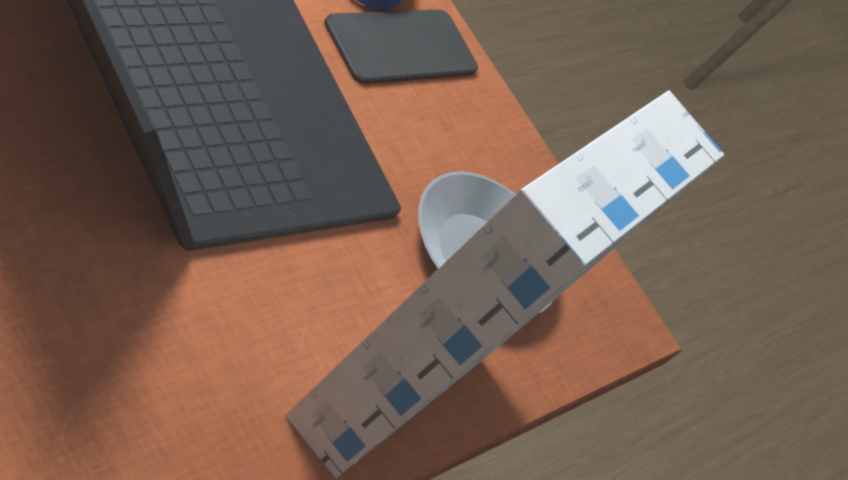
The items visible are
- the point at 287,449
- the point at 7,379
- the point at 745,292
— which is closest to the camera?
the point at 7,379

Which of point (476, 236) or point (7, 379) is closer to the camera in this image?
point (476, 236)

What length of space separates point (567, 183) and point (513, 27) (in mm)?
2078

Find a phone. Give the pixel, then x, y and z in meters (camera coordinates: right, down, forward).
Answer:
(400, 45), at (-0.021, -0.172, 1.315)

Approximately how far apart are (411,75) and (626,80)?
70.24 inches

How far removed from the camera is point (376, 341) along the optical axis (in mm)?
955

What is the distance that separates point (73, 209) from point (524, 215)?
0.352 m

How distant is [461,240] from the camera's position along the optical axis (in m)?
1.226

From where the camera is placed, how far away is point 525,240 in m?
0.855

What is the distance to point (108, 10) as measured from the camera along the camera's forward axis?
1135mm

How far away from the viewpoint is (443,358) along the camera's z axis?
36.51 inches

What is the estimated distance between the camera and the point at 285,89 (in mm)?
1197

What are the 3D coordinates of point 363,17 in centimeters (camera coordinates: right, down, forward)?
(-5.3, -19.6, 130.8)

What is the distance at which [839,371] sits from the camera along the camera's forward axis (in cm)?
288.2

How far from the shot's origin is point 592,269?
130.6cm

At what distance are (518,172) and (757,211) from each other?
1.806m

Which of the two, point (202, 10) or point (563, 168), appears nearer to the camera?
point (563, 168)

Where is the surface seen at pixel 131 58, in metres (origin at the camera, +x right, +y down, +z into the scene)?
(-0.221, -0.137, 1.121)
